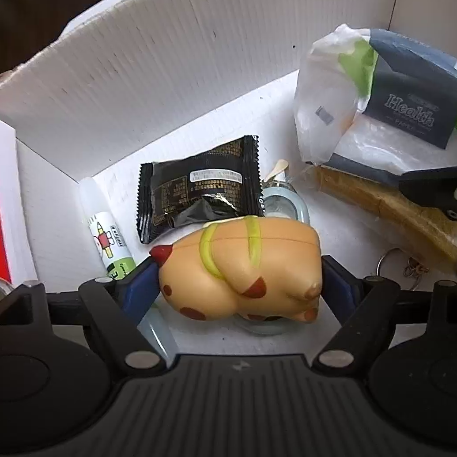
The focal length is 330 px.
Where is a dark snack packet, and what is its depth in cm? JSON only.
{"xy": [199, 190], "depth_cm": 17.6}
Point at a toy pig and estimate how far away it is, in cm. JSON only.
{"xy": [243, 269], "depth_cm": 12.3}
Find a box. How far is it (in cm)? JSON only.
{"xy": [199, 35], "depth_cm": 17.0}
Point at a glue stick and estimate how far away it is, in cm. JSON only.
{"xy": [107, 238], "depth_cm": 19.0}
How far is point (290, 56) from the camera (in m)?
0.218
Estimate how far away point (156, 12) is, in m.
0.146
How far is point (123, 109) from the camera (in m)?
0.189
